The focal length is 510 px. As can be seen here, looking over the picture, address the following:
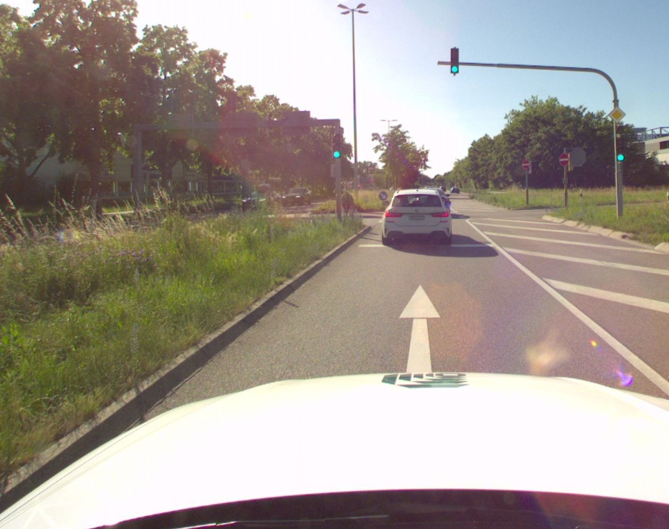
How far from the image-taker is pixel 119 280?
6.79 meters

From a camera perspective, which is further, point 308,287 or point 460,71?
point 460,71

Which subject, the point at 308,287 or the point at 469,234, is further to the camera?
the point at 469,234

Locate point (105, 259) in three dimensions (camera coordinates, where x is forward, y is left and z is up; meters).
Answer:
(7.01, 2.78, 0.12)

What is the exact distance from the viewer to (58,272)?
21.1ft

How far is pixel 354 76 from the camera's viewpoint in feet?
116

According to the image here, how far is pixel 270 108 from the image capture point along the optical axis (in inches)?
2656

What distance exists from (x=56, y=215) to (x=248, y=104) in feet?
174

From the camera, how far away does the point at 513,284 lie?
25.6 feet

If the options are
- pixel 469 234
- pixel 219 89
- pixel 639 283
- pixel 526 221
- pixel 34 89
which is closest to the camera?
pixel 639 283

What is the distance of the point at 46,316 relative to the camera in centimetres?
549

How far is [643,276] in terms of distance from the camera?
26.1 ft

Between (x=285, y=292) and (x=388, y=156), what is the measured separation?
7070 centimetres

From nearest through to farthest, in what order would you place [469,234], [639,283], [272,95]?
[639,283] < [469,234] < [272,95]

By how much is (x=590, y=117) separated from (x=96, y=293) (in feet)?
241

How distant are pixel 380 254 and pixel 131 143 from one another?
103ft

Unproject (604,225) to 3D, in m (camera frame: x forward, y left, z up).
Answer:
(15.70, -8.84, 1.17)

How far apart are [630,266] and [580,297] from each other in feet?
10.7

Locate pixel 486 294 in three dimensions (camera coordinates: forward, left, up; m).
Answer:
(7.01, -2.12, -0.42)

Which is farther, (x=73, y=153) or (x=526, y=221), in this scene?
(x=73, y=153)

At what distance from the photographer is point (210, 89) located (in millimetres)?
55098

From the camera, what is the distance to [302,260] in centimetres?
956

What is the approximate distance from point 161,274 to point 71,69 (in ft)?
97.6
